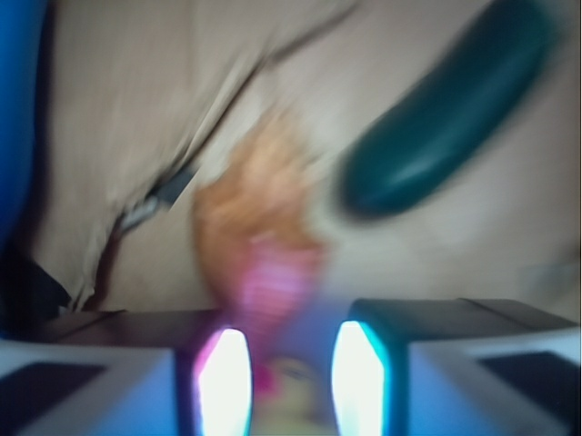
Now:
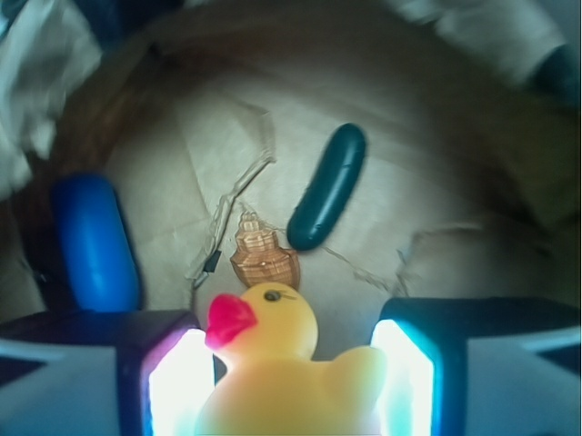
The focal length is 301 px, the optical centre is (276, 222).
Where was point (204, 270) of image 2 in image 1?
[150, 197]
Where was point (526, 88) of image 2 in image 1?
out of view
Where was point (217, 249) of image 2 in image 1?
[190, 163]
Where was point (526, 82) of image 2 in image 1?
out of view
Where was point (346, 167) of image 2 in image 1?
[510, 67]
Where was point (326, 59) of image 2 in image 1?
out of view
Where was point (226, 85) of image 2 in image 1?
out of view
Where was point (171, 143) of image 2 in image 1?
out of view
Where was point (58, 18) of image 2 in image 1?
out of view
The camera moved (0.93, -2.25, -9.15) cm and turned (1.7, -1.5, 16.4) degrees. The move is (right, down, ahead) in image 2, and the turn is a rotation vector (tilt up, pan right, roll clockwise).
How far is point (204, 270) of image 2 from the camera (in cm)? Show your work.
In image 1: (150, 197)
Lens distortion: small
With the camera's turn undone = (150, 197) rotated by (-1.7, 1.5, -16.4) degrees = (158, 241)
Parallax in x = 158 - 204 = -46 px
Pixels from centre = 158 - 276 = -118 px
Depth = (focal length * move right - pixels from centre * move ahead) / parallax = (301 * 0.93 - (-118) * (-9.15)) / (-46) = (279.93 - 1079.7) / (-46) = -799.77 / (-46) = 17.4 cm
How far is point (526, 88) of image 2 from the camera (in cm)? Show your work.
In image 1: out of view, so can't triangulate
Estimated depth ~ 8.1 cm
